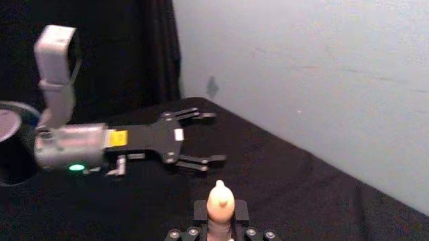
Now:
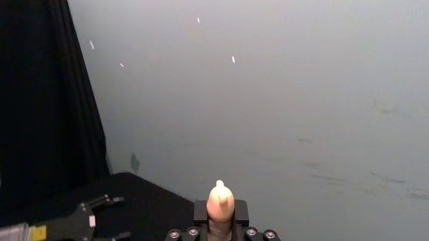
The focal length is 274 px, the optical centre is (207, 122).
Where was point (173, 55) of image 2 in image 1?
out of view
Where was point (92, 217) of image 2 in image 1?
[179, 130]
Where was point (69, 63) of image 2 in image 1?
out of view
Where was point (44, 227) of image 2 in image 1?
[124, 132]
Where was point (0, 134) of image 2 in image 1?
[78, 39]
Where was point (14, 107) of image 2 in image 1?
[93, 12]
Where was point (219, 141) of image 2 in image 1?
[341, 62]
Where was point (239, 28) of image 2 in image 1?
out of view
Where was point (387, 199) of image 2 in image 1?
out of view
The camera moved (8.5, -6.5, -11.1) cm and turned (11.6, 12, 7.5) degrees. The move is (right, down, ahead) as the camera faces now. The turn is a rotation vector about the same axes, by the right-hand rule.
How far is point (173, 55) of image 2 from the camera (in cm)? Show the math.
Same point in image 1: out of view, so can't triangulate
Estimated depth ≈ 62.6 cm
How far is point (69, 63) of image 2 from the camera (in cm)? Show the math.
Same point in image 1: out of view, so can't triangulate
Estimated depth ≈ 96.0 cm
